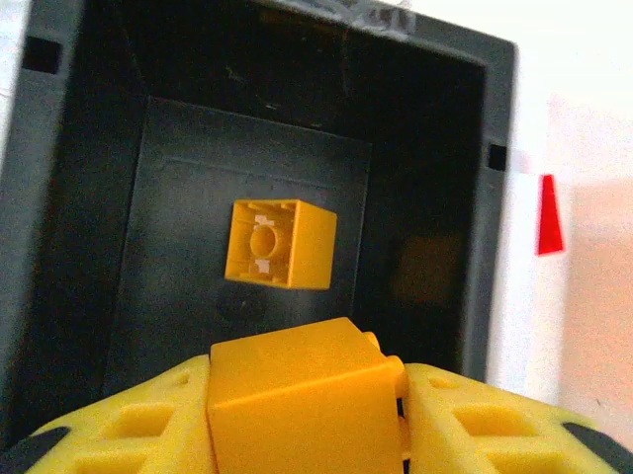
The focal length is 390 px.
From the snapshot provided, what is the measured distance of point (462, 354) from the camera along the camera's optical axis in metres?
0.104

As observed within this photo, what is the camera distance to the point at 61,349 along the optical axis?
10.1 centimetres

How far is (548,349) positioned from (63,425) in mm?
218

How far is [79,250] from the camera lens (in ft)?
0.341

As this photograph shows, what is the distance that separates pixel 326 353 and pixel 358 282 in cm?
8.7

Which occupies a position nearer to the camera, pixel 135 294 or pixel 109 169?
pixel 109 169

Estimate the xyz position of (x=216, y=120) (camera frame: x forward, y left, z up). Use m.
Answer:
(0.163, 0.040, 0.049)

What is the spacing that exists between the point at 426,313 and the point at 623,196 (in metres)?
0.137

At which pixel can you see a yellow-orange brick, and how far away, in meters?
(302,399), 0.076 meters

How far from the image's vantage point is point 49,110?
0.080 metres

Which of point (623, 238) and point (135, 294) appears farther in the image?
point (623, 238)

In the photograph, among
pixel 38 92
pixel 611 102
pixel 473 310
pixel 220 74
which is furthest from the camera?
pixel 611 102

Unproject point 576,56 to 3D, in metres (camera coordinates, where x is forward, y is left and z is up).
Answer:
(0.217, -0.150, 0.103)

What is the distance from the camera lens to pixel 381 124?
0.515 ft

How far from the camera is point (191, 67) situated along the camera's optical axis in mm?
130

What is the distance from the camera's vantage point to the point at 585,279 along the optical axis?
0.198 m

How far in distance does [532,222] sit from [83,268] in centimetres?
12.7

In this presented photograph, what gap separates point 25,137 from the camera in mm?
78
